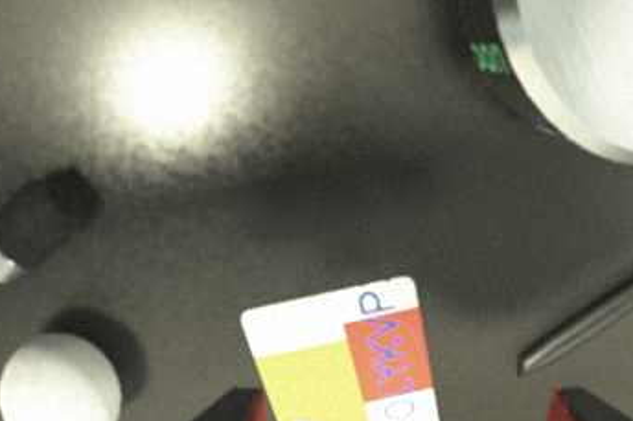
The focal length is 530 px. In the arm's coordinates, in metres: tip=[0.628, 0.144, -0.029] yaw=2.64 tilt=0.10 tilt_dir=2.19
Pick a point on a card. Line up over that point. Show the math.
Card: at (350, 385)
Spot straight below the gripper: (372, 264)
Error right in the image ≈ -0.007 m
Error up in the image ≈ -0.044 m
Image right, in the arm's axes = (cos(yaw), sin(yaw)) = (cos(2.64), sin(2.64)) = (-0.877, 0.481)
Image up, in the arm's axes = (-sin(yaw), cos(yaw)) = (-0.481, -0.877)
Move = error right × image right + error up × image up = -0.007 × (-0.877, 0.481) + (-0.044) × (-0.481, -0.877) = (0.027, 0.035) m
New position = tip + move = (0.628, 0.144) + (0.027, 0.035) = (0.655, 0.179) m
Length of the move = √(0.027² + 0.035²) = 0.044 m
Lined up to begin with (within 0.02 m)? 0.044 ≥ 0.02, so no
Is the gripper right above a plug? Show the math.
Plug: at (30, 228)
Spot straight below the gripper: (372, 264)
Error right in the image ≈ -0.093 m
Error up in the image ≈ 0.022 m
Image right, in the arm's axes = (cos(yaw), sin(yaw)) = (cos(2.64), sin(2.64)) = (-0.877, 0.481)
Image up, in the arm's axes = (-sin(yaw), cos(yaw)) = (-0.481, -0.877)
Move = error right × image right + error up × image up = -0.093 × (-0.877, 0.481) + 0.022 × (-0.481, -0.877) = (0.071, -0.064) m
New position = tip + move = (0.628, 0.144) + (0.071, -0.064) = (0.699, 0.080) m
Length of the move = √(0.071² + (-0.064)²) = 0.096 m
Lined up (within 0.02 m)? 0.096 ≥ 0.02, so no
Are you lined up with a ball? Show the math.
Ball: at (59, 396)
Spot straight below the gripper: (372, 264)
Error right in the image ≈ -0.090 m
Error up in the image ≈ -0.023 m
Image right, in the arm's axes = (cos(yaw), sin(yaw)) = (cos(2.64), sin(2.64)) = (-0.877, 0.481)
Image up, in the arm's axes = (-sin(yaw), cos(yaw)) = (-0.481, -0.877)
Move = error right × image right + error up × image up = -0.090 × (-0.877, 0.481) + (-0.023) × (-0.481, -0.877) = (0.090, -0.023) m
New position = tip + move = (0.628, 0.144) + (0.090, -0.023) = (0.718, 0.121) m
Length of the move = √(0.090² + (-0.023)²) = 0.093 m
Lined up (within 0.02 m)? 0.093 ≥ 0.02, so no
